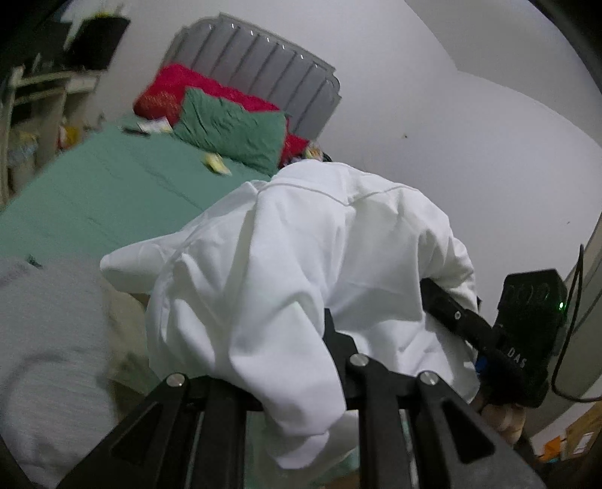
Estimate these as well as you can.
**depth from camera for the surface at [350, 108]
Use meters.**
The depth is 1.76m.

**depth from camera for the surface at [180, 187]
Use meters.**
The depth is 0.63m.

**depth from camera for the surface at [365, 100]
Use meters.**
The depth is 1.73m.

